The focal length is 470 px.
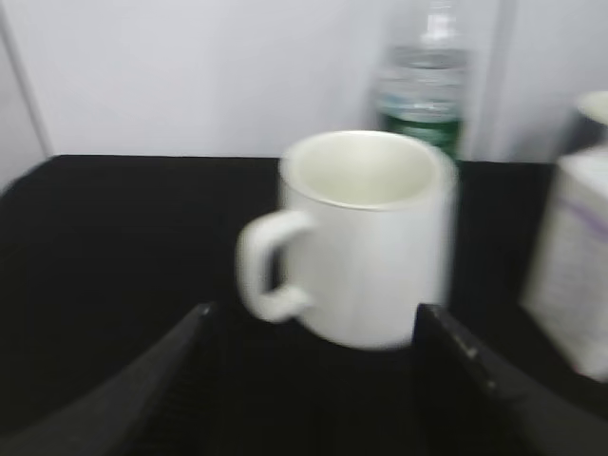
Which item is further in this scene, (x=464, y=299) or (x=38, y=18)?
(x=38, y=18)

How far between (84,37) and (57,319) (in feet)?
0.798

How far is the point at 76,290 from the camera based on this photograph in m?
0.285

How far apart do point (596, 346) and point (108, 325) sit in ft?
0.827

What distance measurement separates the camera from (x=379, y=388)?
0.737ft

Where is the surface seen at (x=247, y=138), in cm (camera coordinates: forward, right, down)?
(43.5, -5.3, -6.9)

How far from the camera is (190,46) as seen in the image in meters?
0.387

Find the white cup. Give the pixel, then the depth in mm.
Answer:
(366, 238), 202 mm

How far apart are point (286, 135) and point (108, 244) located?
0.613 ft

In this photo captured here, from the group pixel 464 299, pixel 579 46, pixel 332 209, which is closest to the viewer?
pixel 332 209

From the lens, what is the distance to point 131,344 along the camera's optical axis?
0.820 feet

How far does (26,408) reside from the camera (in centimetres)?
22.1

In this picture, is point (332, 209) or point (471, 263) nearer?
point (332, 209)

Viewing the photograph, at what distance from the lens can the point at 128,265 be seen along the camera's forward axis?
11.85 inches

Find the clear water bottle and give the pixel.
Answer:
(423, 85)

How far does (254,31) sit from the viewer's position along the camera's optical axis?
0.379 metres

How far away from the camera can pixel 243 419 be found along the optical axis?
21.3cm

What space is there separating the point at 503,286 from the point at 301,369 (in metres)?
0.135

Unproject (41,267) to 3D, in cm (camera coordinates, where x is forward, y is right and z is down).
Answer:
(30.3, -16.9, 3.5)
